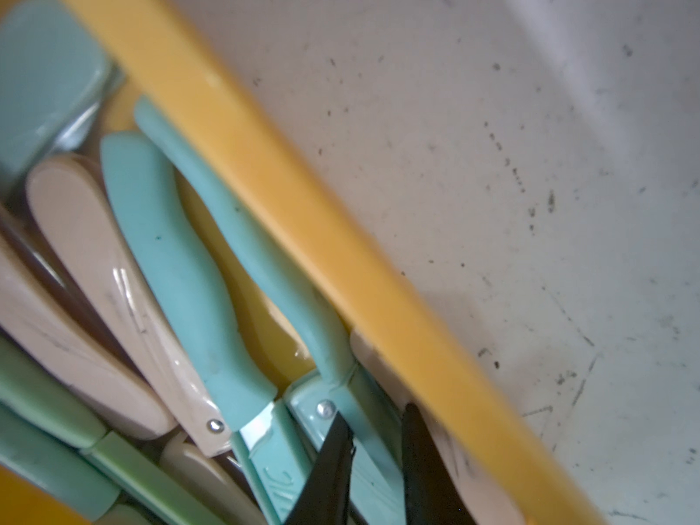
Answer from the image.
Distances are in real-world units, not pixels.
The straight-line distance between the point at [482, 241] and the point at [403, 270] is 2.6 centimeters.
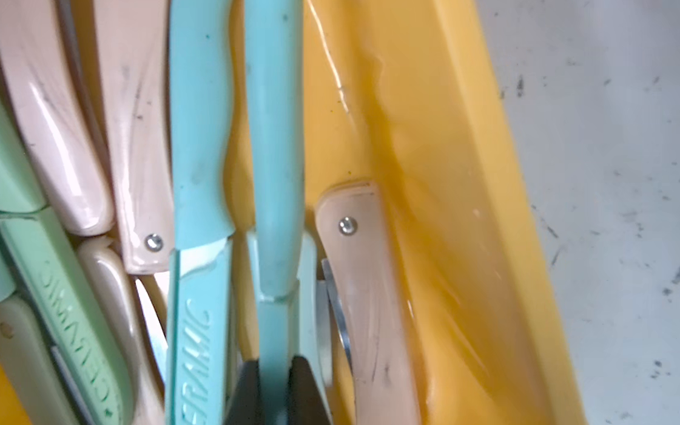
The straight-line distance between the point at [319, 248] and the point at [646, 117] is 10.8 centimeters.
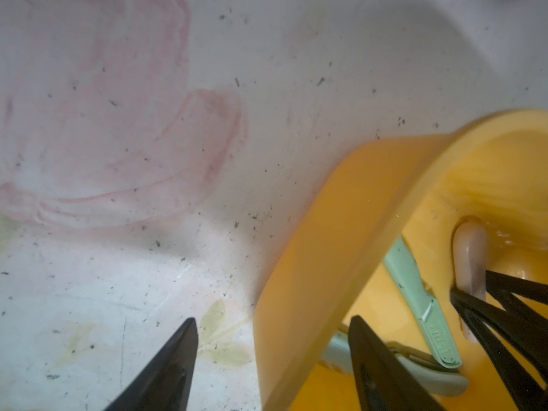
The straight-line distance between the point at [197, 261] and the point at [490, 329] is 20.1 centimeters.
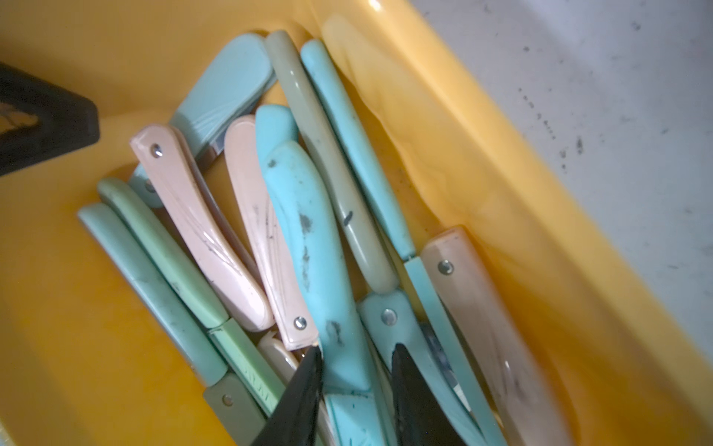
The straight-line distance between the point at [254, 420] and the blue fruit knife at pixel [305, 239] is 9.1 centimeters.
